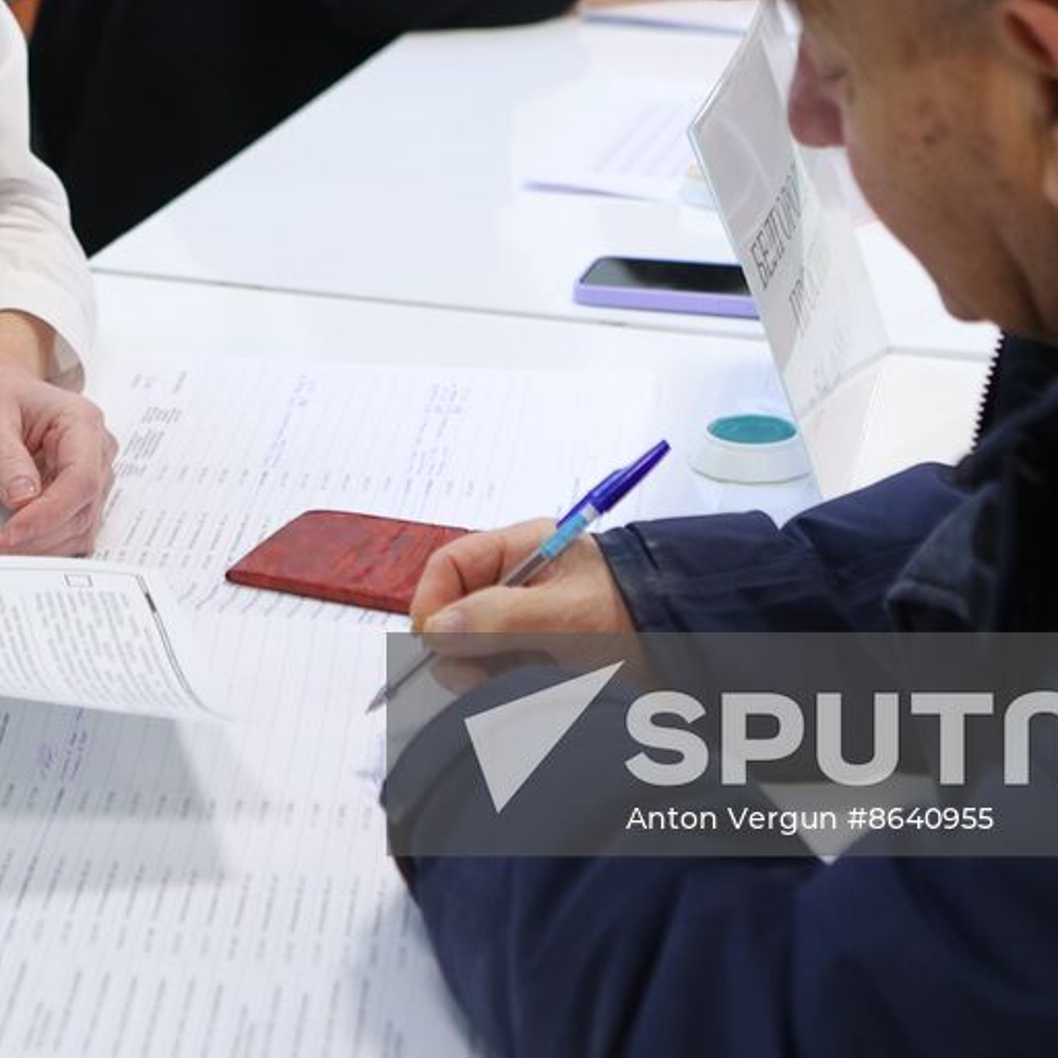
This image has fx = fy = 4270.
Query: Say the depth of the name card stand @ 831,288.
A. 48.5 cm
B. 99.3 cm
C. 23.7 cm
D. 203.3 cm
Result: D. 203.3 cm
